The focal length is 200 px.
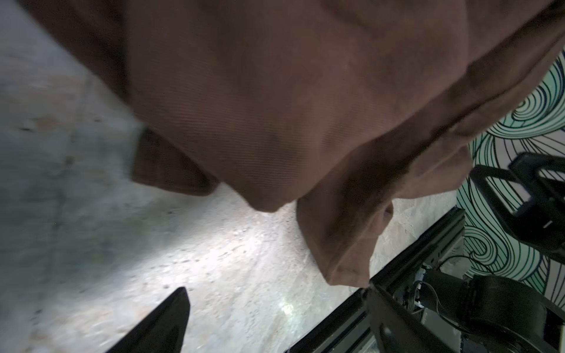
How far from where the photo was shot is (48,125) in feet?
0.330

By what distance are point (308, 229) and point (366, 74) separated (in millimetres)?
130

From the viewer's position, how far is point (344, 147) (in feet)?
0.361

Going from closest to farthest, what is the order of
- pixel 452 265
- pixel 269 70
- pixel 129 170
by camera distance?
pixel 269 70
pixel 129 170
pixel 452 265

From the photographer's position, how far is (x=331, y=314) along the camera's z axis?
0.236 meters

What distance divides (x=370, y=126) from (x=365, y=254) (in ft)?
0.558

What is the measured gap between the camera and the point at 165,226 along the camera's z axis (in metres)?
0.132

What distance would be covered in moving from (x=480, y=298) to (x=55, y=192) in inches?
18.01

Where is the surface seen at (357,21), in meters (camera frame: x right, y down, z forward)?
(0.034, -0.065, 0.085)

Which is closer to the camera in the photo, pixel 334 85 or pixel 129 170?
pixel 334 85

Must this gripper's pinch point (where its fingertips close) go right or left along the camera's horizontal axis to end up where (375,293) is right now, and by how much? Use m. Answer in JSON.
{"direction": "right", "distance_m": 0.044}

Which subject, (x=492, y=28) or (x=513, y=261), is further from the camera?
(x=513, y=261)

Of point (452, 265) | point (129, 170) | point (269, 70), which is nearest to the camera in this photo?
point (269, 70)

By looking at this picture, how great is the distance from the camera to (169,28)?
0.257 ft

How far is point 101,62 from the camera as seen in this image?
0.103m

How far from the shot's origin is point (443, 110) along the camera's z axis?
0.141 metres

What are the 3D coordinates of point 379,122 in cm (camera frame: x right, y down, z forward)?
(5.3, -2.9, 10.5)

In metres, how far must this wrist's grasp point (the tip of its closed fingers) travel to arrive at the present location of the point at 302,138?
0.072

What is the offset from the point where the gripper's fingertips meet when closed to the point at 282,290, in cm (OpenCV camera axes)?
(0.4, 4.7, 9.7)

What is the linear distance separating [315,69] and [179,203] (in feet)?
0.378

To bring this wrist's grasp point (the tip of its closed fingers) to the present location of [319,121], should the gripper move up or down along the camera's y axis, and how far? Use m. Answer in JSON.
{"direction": "up", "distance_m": 0.079}

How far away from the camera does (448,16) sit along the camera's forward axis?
84mm

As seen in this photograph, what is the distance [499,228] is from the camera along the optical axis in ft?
1.572

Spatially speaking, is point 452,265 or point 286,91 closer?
point 286,91

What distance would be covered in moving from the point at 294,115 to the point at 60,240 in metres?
0.136

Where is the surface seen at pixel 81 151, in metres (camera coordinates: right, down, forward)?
(-0.107, -0.016, 0.108)

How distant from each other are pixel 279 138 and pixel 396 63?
63 millimetres
